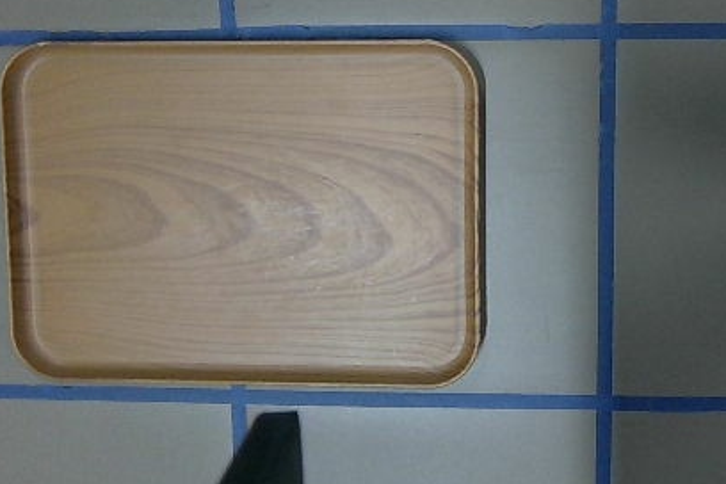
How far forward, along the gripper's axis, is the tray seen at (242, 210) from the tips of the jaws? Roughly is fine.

37 centimeters or so.

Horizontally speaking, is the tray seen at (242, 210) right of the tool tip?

no

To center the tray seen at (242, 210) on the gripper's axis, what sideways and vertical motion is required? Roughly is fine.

It's 17 centimeters to the left and 3 centimeters down in the gripper's frame.

